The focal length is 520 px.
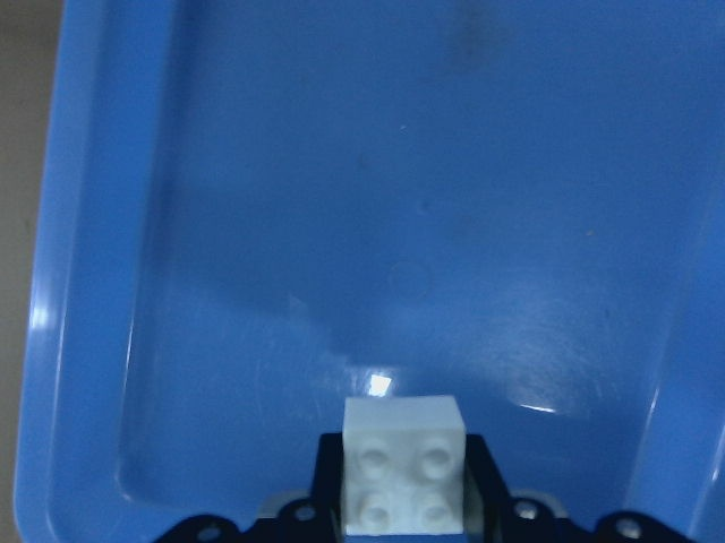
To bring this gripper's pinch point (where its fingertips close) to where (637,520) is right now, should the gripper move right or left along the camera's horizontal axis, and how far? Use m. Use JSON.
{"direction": "right", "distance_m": 0.042}

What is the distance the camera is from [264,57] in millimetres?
192

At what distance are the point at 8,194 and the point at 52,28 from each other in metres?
0.064

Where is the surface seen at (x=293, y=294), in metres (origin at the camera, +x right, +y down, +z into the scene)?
(-0.029, 0.009, 0.204)

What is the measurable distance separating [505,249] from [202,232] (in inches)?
4.59

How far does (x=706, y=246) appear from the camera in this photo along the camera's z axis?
19.7 cm

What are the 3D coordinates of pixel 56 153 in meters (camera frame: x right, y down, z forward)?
(-0.101, -0.038, 0.169)

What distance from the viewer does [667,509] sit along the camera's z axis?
0.675 feet

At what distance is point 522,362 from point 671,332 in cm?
5.9

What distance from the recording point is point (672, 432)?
0.206m

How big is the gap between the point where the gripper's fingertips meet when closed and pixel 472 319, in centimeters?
6.6

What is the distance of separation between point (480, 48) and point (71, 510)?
0.232m

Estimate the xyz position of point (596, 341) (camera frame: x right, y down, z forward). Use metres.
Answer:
(0.090, 0.028, 0.207)

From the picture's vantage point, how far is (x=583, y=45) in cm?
19.1

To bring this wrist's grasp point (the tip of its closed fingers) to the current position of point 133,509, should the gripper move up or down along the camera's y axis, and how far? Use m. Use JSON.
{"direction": "down", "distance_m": 0.041}

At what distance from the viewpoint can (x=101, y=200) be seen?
191 mm

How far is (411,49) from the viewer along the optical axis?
0.628 ft

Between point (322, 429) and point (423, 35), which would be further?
point (322, 429)

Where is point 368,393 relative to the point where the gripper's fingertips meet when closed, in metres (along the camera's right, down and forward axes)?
(-0.011, -0.009, 0.049)

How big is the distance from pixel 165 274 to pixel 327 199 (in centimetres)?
6.9

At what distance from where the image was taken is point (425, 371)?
0.208m

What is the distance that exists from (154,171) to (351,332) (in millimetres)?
97

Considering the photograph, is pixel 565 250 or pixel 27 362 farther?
pixel 565 250

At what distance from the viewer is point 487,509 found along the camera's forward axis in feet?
0.395
